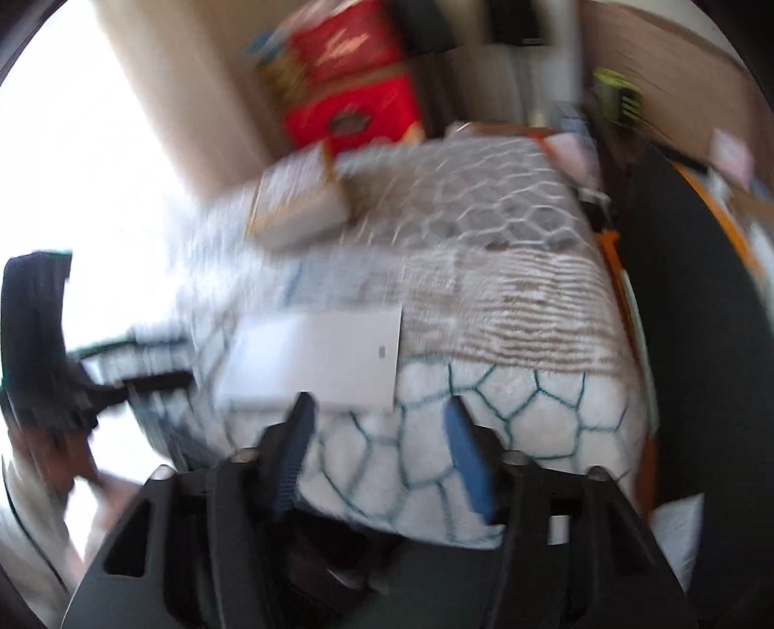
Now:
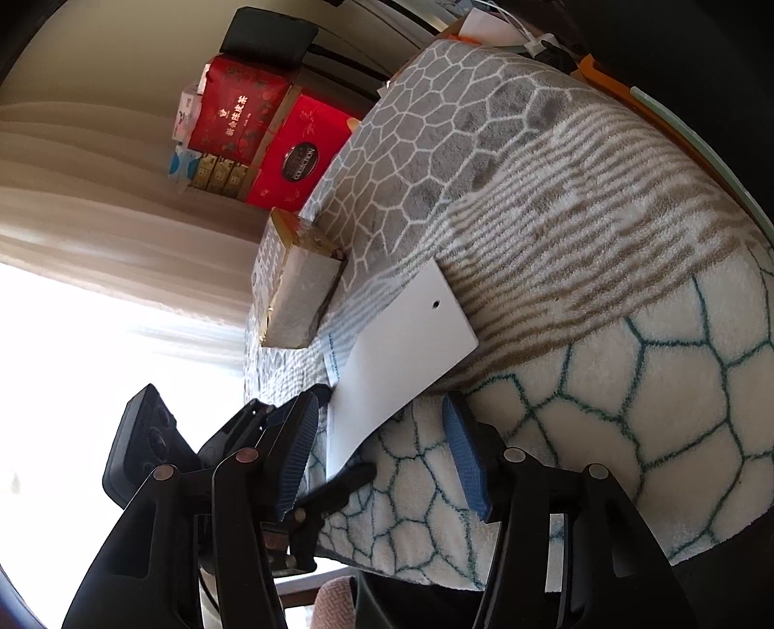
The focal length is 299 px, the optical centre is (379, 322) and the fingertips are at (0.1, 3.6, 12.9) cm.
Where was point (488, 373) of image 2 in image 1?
[431, 354]
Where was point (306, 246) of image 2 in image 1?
[336, 193]
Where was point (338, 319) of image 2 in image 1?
[320, 261]
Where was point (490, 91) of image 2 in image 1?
[538, 204]
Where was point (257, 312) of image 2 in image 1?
[254, 206]
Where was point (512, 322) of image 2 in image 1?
[463, 333]
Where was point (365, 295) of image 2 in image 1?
[356, 260]
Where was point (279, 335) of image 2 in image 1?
[263, 233]
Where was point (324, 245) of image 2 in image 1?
[346, 200]
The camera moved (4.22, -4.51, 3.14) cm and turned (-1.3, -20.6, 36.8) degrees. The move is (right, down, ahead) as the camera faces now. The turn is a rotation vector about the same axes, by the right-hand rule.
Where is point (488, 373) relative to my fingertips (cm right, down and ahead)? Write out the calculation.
Match in image 1: (431, 354)
Lens distortion: small
Corrected for the turn = (431, 354) rotated by (1.3, 20.6, -36.8) degrees = (555, 272)
Disparity in y = 272 - 373 = -101 px
Pixels from centre = 272 - 322 = -50 px
Depth = (focal length × move down - pixels from centre × move ahead) / disparity = (299 × (-4.51) - (-50) × 3.14) / (-101) = (-1348.49 - (-157)) / (-101) = -1191.49 / (-101) = 11.8 cm
Right of the camera ≈ 4.6 cm
Down from the camera ≈ 2.2 cm
Offset = (right, down, depth) - fingertips = (4.6, 2.2, 11.8) - (0.1, 3.6, 12.9) = (4.5, -1.4, -1.1) cm
Would the fingertips close on that exact spot? maybe
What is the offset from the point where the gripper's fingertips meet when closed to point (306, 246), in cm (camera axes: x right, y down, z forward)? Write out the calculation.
Match in image 1: (336, 193)
Lens distortion: too large to triangulate
Depth ≈ 22.1 cm
Right of the camera ≈ -5.6 cm
Down from the camera ≈ -5.8 cm
Offset = (right, down, depth) - fingertips = (-5.6, -5.8, 22.1) - (0.1, 3.6, 12.9) = (-5.7, -9.4, 9.2) cm
Would the fingertips close on that exact spot? no
